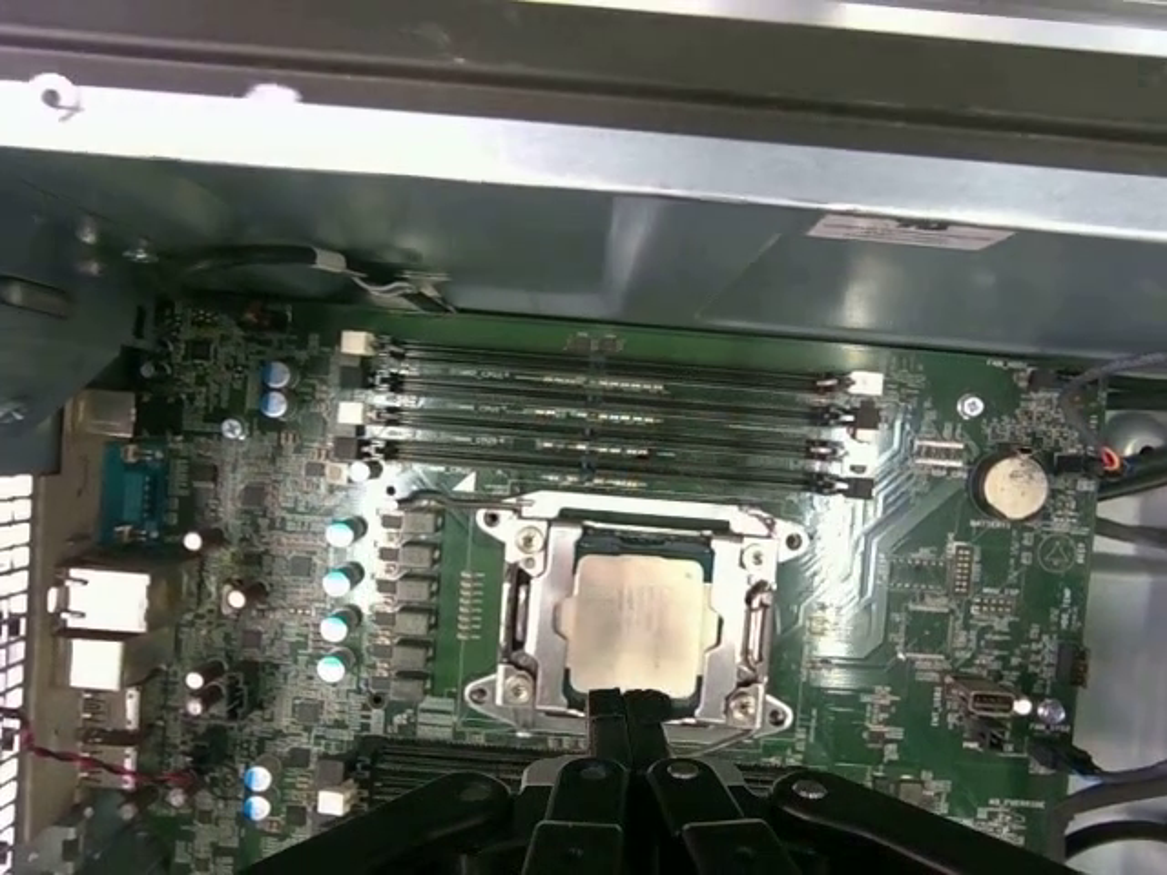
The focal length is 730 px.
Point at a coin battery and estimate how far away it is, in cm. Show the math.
Pixel: (1007, 482)
Opposite edges: (970, 485), (1051, 485)
Apparent span = 1051 - 970 = 81 px
True span ≈ 2.4 cm
Distance from the camera = focal length × true span / apparent span = 730 × 2.4 / 81 = 21.6 cm
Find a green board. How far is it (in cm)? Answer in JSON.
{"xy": [912, 604], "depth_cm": 22.7}
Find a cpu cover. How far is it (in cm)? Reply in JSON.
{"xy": [520, 626], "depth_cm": 22.1}
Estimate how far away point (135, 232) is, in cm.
15.6
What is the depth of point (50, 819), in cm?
19.9
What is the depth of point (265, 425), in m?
0.22
